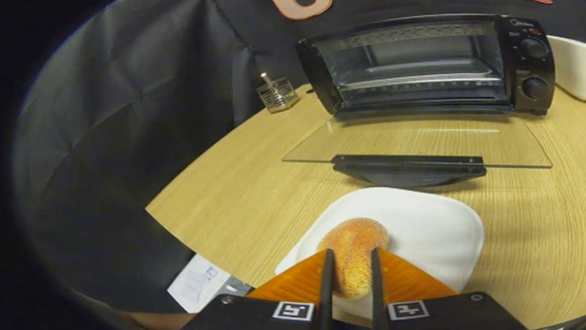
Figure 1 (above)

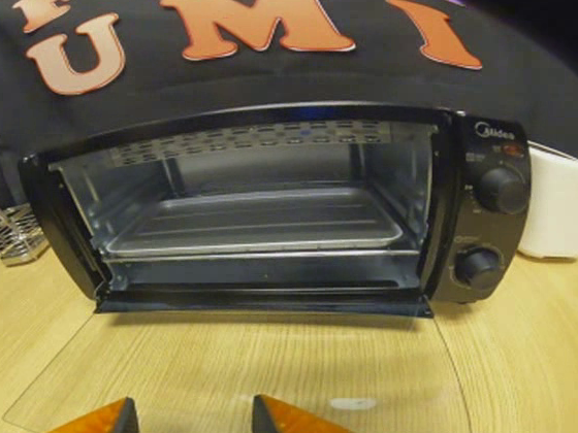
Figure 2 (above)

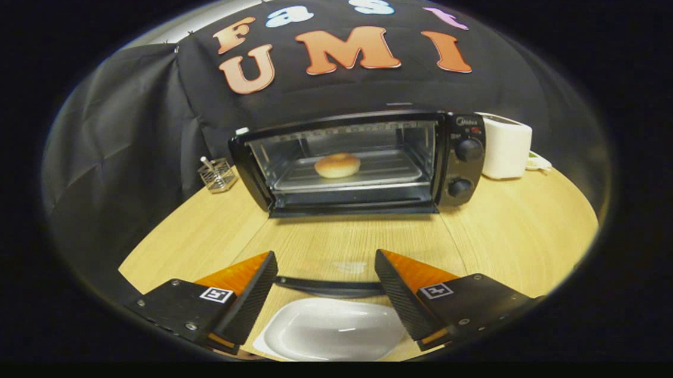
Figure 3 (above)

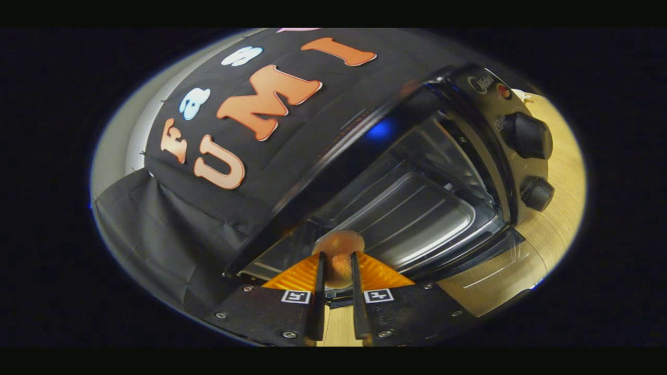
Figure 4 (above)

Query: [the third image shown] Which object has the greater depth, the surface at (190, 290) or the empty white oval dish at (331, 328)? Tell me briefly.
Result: The empty white oval dish at (331, 328), I'd say.
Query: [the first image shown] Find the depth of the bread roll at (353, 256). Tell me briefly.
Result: About 126 millimetres from the camera.
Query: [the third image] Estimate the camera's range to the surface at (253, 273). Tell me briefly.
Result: It's 107 millimetres away.
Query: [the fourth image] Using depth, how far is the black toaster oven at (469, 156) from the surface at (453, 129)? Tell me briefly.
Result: approx 23 millimetres
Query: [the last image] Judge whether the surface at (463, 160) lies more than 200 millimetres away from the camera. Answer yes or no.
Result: No.
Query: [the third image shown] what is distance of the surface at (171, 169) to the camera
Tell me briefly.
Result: It's about 808 millimetres away.
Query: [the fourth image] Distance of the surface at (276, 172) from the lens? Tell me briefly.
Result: The surface at (276, 172) sits about 647 millimetres away.
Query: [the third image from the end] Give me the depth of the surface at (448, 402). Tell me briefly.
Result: 169 millimetres from the camera.
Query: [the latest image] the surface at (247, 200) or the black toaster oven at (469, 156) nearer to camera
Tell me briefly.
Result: The black toaster oven at (469, 156) is in front.
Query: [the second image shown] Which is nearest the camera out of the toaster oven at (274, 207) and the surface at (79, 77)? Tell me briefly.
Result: The toaster oven at (274, 207) is closest.
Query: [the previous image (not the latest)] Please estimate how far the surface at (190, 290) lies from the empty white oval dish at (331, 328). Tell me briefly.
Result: My estimate is 155 millimetres.
